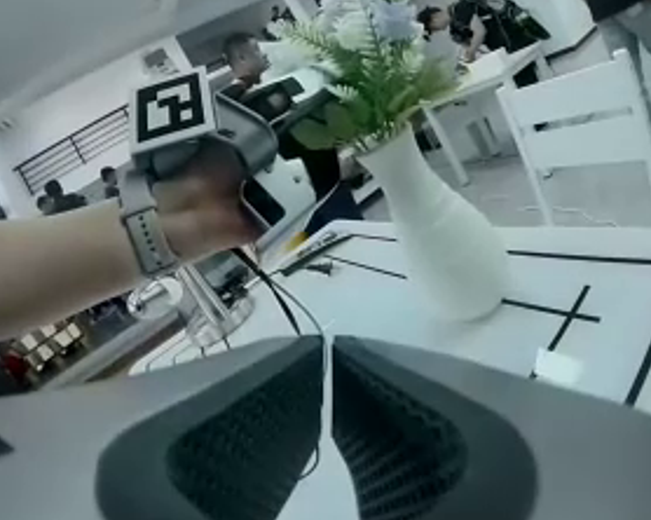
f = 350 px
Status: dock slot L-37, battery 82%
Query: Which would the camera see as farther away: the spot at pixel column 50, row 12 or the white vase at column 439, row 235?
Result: The spot at pixel column 50, row 12.
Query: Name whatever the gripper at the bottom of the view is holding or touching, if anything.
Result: Nothing; it looks empty.
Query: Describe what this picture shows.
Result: A gripper points toward a white table marked with black lines, where a white vase of flowers and greenery stands near a person's arm holding another device with a square black-and-white marker, with people in the background.
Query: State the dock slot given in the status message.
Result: The dock slot is L-37.
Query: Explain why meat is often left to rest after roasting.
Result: Resting lets the juices settle back into the meat, so less runs out when it is cut.
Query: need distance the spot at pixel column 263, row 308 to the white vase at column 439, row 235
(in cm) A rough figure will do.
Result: Approximately 44 cm.
